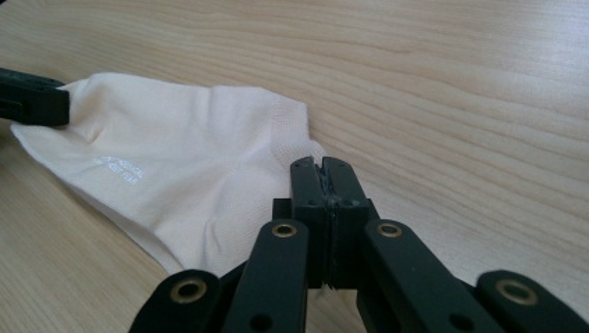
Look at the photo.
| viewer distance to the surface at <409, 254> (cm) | 6.2 |
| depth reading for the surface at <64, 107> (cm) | 17.8 |
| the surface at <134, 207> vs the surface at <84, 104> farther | surface at <84, 104> |
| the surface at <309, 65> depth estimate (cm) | 18.1 |
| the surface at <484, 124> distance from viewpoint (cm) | 13.5 |
